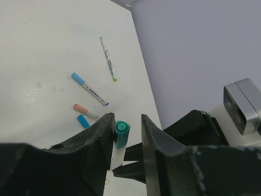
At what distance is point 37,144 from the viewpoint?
0.831 feet

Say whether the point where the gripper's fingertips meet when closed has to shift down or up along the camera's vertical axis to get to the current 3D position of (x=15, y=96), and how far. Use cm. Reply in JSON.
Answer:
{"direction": "up", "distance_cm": 2.1}

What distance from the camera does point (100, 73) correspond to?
0.43m

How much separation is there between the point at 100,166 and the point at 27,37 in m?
0.28

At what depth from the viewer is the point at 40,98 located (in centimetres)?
27.1

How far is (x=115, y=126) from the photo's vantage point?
0.13m

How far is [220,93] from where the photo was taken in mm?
655

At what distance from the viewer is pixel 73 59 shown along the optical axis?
35.3 centimetres

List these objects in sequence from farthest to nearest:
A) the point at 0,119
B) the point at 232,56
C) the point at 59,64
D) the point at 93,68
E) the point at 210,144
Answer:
the point at 232,56 → the point at 93,68 → the point at 59,64 → the point at 0,119 → the point at 210,144

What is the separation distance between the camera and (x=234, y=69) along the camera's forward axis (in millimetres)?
612

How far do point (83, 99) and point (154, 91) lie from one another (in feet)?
1.59

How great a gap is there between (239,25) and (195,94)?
30.3cm

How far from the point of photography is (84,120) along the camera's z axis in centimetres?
34.0

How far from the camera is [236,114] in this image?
0.15 meters

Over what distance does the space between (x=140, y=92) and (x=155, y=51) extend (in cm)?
23.9

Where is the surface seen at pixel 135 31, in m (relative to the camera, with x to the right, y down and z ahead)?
(0.014, -0.294, 0.689)

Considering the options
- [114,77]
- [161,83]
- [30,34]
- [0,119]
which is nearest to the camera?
[0,119]

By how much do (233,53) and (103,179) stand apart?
686mm

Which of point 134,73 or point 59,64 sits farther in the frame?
point 134,73

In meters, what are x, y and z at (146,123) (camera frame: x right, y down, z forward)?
(0.010, 0.017, 0.113)

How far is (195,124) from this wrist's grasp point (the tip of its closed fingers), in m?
0.08

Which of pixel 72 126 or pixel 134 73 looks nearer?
pixel 72 126

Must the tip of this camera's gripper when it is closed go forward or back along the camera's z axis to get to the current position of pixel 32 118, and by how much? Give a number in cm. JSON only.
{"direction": "forward", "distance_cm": 10.5}

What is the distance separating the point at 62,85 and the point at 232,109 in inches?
11.35

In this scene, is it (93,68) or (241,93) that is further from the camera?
(93,68)

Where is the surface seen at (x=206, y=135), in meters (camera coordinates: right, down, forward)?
(0.084, 0.040, 0.179)

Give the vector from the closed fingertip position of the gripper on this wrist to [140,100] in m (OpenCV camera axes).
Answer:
(0.036, -0.013, 0.463)
